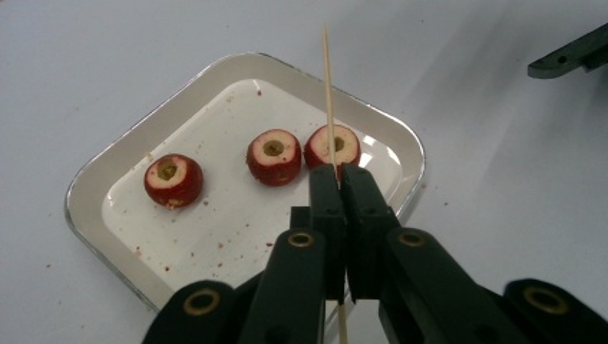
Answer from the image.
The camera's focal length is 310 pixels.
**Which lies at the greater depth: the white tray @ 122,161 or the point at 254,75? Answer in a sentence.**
Comparing the white tray @ 122,161 with the point at 254,75, the object at greater depth is the point at 254,75.

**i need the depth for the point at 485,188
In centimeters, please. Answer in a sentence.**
The distance between the lens and the point at 485,188 is 17.6 centimeters.

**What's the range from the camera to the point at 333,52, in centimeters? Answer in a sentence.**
The point at 333,52 lies at roughly 23.8 centimeters from the camera.

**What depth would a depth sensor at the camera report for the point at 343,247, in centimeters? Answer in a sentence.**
The depth of the point at 343,247 is 7.6 centimeters.

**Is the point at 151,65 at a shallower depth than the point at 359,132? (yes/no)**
No

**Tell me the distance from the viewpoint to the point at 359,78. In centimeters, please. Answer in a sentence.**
The distance between the camera and the point at 359,78 comes out to 22.3 centimeters.

